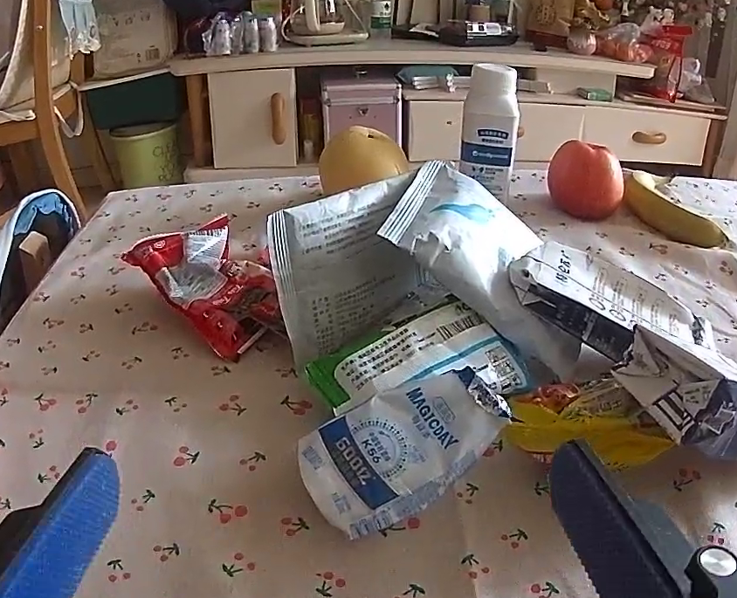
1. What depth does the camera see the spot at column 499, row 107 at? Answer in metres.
Close to 0.427 metres.
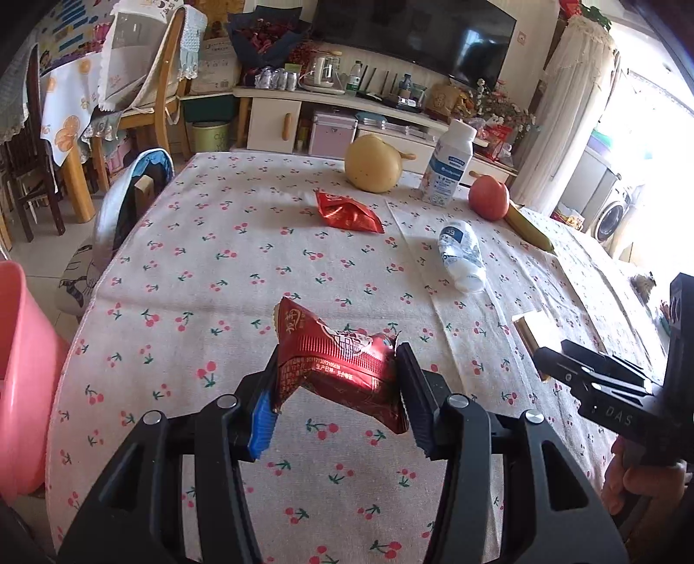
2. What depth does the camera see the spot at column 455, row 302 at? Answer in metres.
Close to 0.237 metres.
